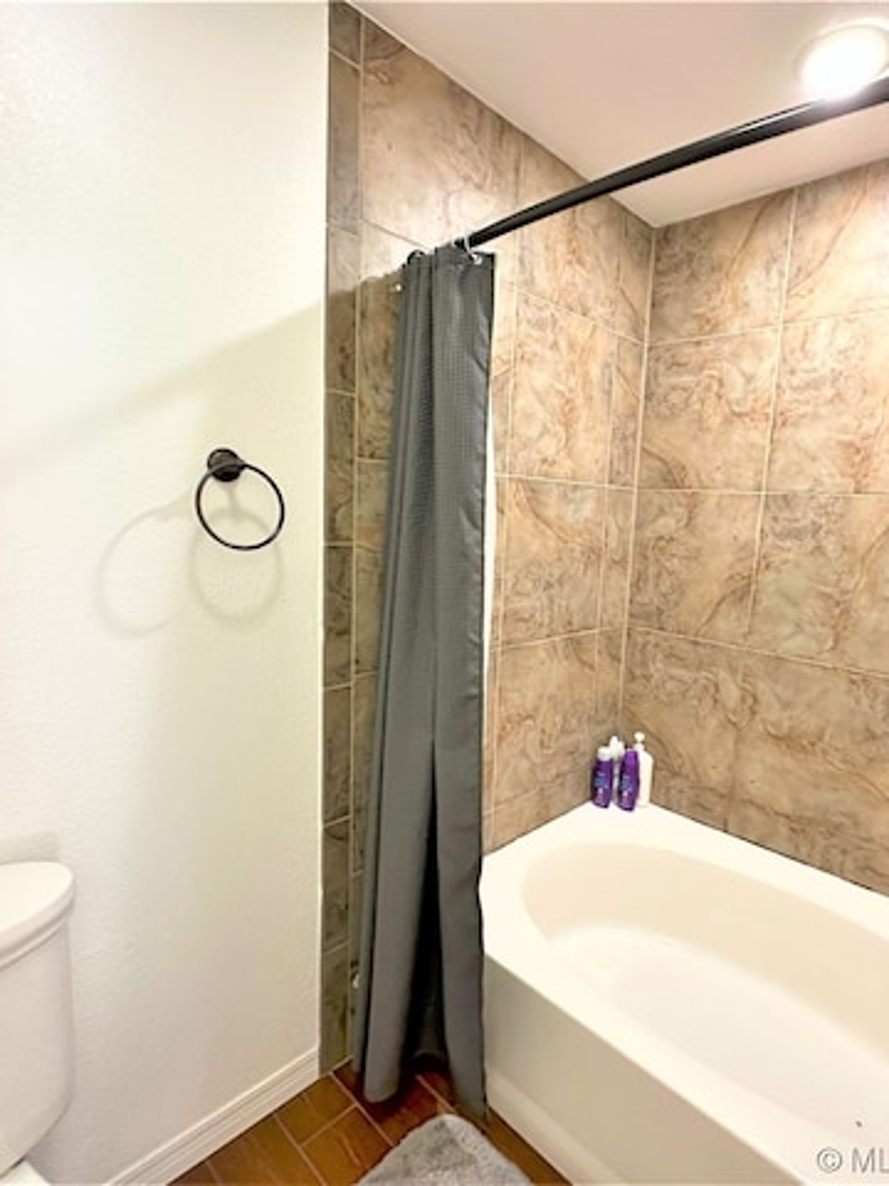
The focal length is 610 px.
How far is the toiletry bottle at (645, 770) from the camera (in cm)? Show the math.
Endpoints: (643, 732), (646, 806)
Actual span ~ 24.3 cm
Apparent span = sqrt((646 - 643)**2 + (806 - 732)**2) = 74 px
Depth = focal length * actual span / apparent span = 610 * 24.3 / 74 = 200.3 cm
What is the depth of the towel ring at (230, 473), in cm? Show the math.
Endpoints: (232, 449), (232, 551)
Actual span ~ 18.0 cm
Apparent span = 551 - 449 = 102 px
Depth = focal length * actual span / apparent span = 610 * 18.0 / 102 = 107.6 cm
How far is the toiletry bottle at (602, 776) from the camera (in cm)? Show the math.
Endpoints: (606, 745), (599, 807)
Actual span ~ 20.5 cm
Apparent span = sqrt((606 - 599)**2 + (807 - 745)**2) = 62 px
Depth = focal length * actual span / apparent span = 610 * 20.5 / 62 = 201.7 cm
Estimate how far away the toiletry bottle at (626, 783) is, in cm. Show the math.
Endpoints: (633, 746), (625, 810)
Actual span ~ 20.9 cm
Apparent span = sqrt((633 - 625)**2 + (810 - 746)**2) = 64 px
Depth = focal length * actual span / apparent span = 610 * 20.9 / 64 = 199.2 cm
